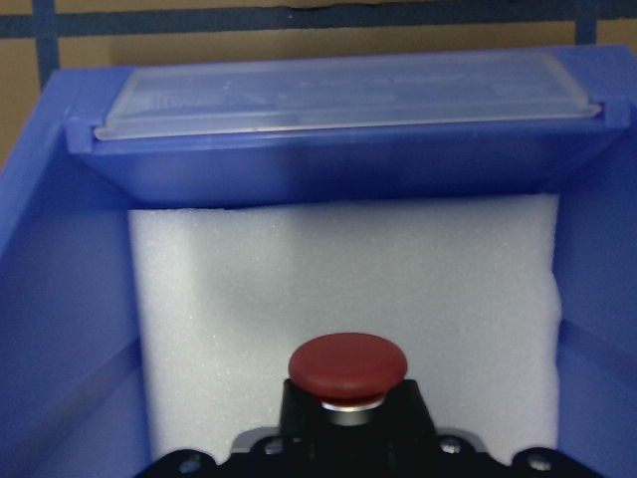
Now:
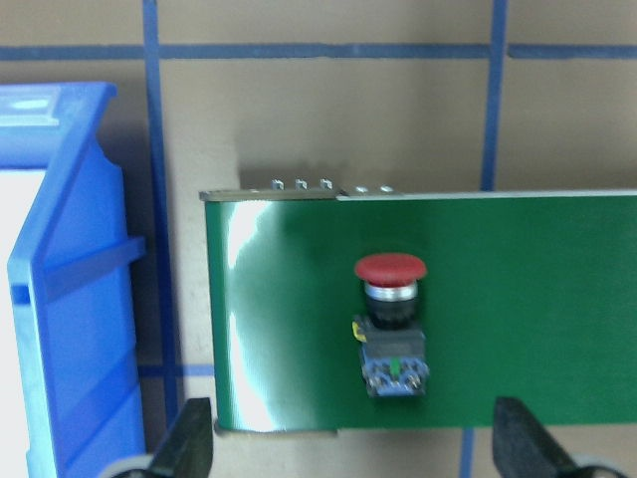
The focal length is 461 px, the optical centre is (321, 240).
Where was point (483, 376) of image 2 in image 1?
out of view
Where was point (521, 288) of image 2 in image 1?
out of view
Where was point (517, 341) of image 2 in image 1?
out of view
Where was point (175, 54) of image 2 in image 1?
[624, 14]
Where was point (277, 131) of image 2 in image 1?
out of view
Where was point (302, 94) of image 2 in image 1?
out of view
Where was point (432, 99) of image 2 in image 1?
out of view
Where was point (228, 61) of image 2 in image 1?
out of view
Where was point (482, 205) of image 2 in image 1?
out of view
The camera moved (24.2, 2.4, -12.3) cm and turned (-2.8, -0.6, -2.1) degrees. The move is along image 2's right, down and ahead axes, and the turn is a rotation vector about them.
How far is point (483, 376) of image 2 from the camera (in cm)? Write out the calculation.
In image 1: out of view, so can't triangulate
Estimated depth: about 29.0 cm
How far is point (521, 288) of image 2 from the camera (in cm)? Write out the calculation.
In image 1: out of view, so can't triangulate
Estimated depth: about 28.0 cm
